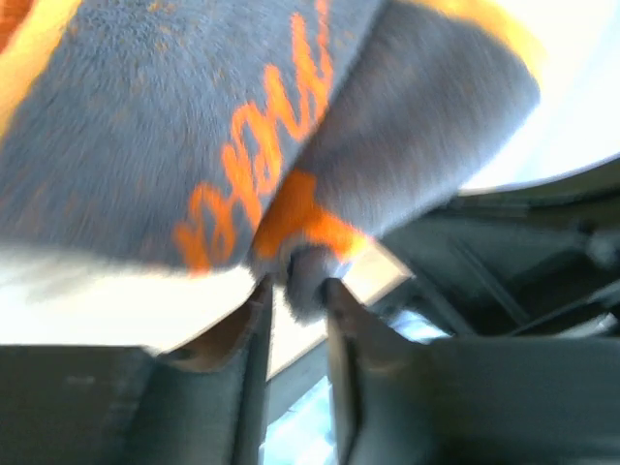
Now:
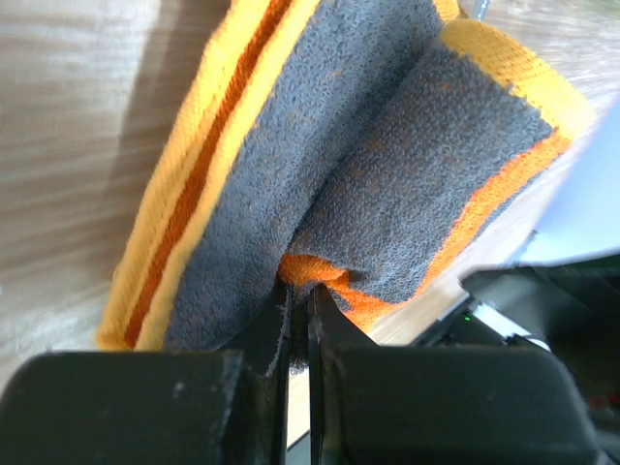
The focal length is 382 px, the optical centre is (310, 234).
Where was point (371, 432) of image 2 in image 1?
on the gripper
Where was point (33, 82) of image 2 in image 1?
out of view
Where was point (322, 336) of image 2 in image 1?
on the gripper
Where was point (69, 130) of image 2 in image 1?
out of view
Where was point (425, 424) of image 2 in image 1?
on the gripper
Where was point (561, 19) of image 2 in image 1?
out of view
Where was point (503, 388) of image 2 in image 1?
on the gripper
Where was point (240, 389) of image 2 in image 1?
on the gripper
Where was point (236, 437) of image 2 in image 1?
on the gripper
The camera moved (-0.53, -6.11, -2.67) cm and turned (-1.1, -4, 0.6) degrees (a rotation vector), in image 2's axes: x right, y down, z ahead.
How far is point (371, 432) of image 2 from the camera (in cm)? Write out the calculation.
Same point in image 1: it moves with the camera, so can't triangulate
Depth ≈ 3.0 cm
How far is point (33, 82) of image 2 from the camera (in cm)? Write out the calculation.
Same point in image 1: out of view, so can't triangulate
Depth ≈ 6.6 cm
